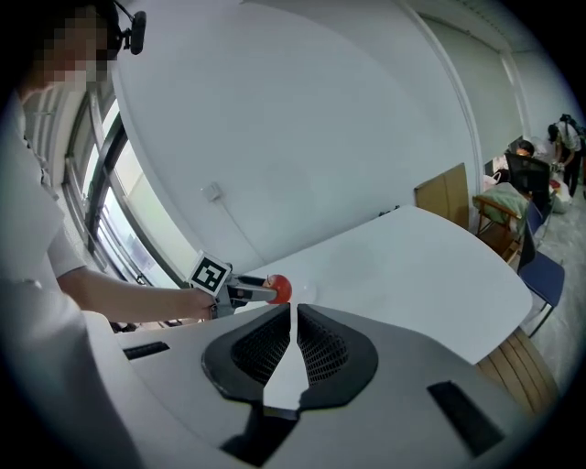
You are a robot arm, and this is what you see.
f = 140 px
Between pixel x=223, y=225 and pixel x=412, y=319, the one that lies farther from the camera is pixel x=223, y=225.
Pixel x=192, y=133 appears at a camera distance of 0.53 m.
The scene depth at pixel x=242, y=170 is 0.63 m.
From the viewpoint of this photo, pixel x=363, y=309 is 0.30 m away.
Pixel x=194, y=184 sits 0.65 m from the camera.
